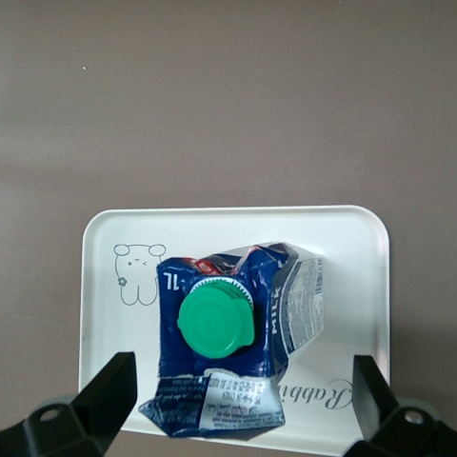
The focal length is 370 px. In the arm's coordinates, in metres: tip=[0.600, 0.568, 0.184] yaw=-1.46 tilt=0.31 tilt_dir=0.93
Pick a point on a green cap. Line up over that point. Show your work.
Green cap: pixel (216, 311)
Spot straight below the gripper: (248, 364)
Gap right in the image ≈ -0.009 m
Gap up in the image ≈ 0.024 m
Image right, in the arm's axes = (cos(yaw), sin(yaw)) = (cos(-1.46), sin(-1.46)) = (0.111, -0.994)
Image up, in the arm's axes = (-sin(yaw), cos(yaw)) = (0.994, 0.111)
Move = gap right × image right + gap up × image up = -0.009 × (0.111, -0.994) + 0.024 × (0.994, 0.111) = (0.023, 0.012) m
Target = tip + move = (0.600, 0.568) + (0.023, 0.012) = (0.623, 0.580) m
Distance to move = √(0.023² + 0.012²) = 0.026 m
Lined up to begin with (within 0.02 m)? 0.026 ≥ 0.02, so no
